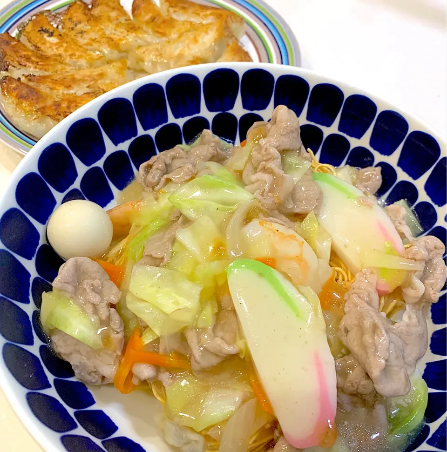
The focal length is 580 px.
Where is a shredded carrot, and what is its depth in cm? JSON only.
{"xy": [145, 358], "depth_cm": 23.4}
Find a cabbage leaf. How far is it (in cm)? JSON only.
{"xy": [209, 198], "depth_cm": 25.4}
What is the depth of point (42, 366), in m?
0.229
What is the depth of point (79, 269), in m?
0.246
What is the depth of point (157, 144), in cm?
29.9
